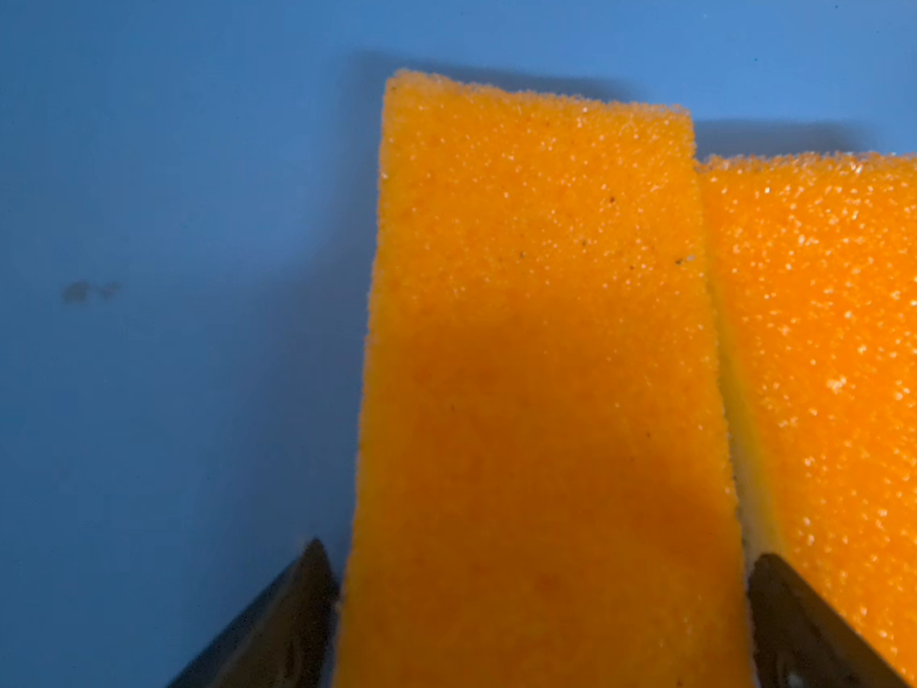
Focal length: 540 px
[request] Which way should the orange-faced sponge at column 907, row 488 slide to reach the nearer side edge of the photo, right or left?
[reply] right
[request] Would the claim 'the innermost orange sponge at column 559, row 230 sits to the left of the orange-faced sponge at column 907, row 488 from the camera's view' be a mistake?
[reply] no
